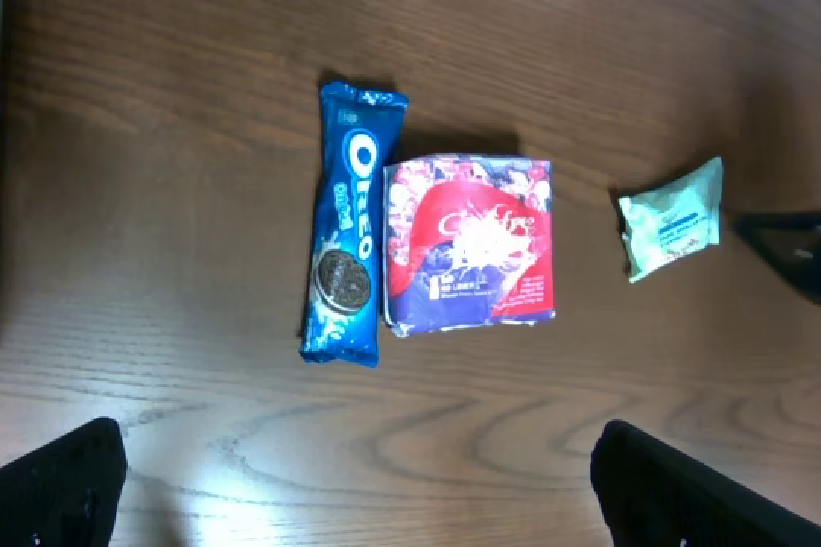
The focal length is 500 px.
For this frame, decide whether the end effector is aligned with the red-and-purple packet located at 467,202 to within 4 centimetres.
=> no
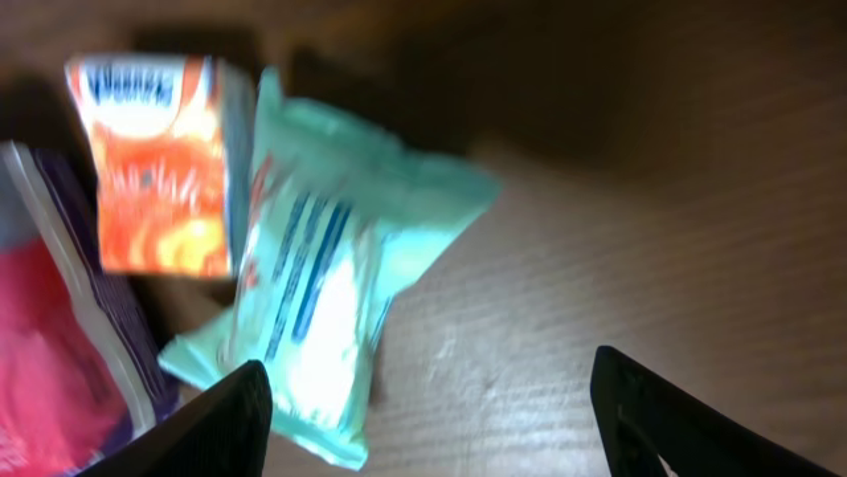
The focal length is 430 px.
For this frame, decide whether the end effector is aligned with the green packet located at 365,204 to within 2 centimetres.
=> no
